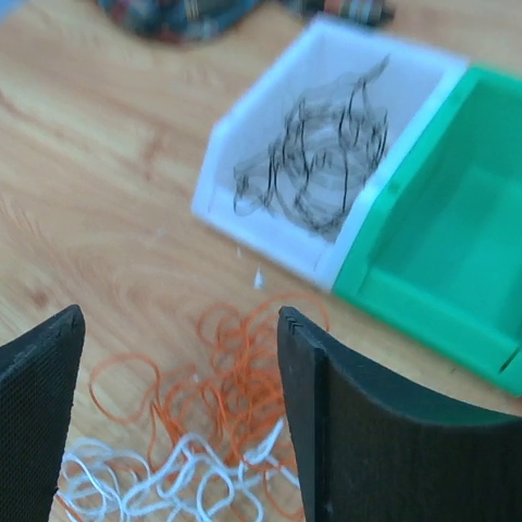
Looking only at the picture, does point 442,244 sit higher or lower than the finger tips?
Higher.
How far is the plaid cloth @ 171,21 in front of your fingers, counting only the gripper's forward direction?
Approx. 42.4cm.
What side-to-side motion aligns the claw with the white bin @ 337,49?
Right by 11.3cm.
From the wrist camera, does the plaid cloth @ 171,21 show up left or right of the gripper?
Left.
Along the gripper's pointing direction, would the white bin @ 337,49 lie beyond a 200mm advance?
Yes.
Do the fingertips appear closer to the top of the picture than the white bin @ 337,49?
No.
